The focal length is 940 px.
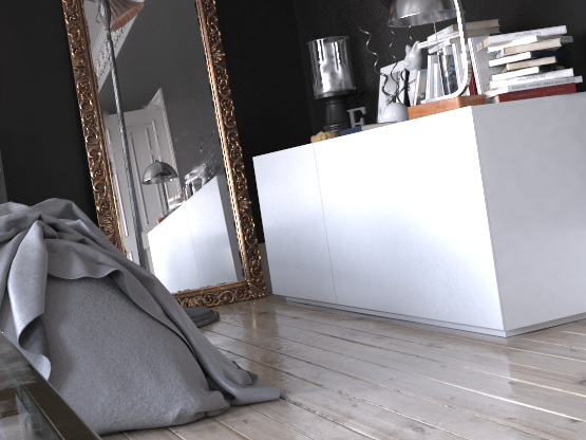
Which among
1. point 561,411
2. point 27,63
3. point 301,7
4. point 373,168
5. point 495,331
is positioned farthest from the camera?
point 301,7

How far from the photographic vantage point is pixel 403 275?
4.13 m

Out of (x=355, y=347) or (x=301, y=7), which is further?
(x=301, y=7)

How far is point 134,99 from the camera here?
230 inches

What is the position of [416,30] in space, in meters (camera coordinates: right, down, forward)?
(0.66, -1.01, 4.96)

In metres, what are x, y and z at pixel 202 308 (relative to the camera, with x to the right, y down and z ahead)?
(-0.52, 0.50, 5.39)

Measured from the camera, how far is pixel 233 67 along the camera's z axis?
620cm

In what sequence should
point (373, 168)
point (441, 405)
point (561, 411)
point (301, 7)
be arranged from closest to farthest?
point (561, 411) < point (441, 405) < point (373, 168) < point (301, 7)

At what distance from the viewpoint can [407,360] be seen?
11.3ft

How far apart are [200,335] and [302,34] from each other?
3479mm

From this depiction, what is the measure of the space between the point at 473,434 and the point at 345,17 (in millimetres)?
3732

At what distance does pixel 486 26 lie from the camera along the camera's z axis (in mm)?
4056

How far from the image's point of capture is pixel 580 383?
2753mm

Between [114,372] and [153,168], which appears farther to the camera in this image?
[153,168]

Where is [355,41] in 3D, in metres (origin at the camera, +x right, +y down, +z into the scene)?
(0.38, -1.08, 5.62)

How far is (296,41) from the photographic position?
6.37 metres

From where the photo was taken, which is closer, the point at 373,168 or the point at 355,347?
the point at 355,347

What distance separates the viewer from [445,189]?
371 centimetres

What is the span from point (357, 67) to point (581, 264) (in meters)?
2.41

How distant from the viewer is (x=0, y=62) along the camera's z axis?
5.64m

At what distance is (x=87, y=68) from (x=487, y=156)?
3.10 metres

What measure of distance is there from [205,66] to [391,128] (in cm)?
232

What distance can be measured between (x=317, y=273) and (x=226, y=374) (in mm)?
1732
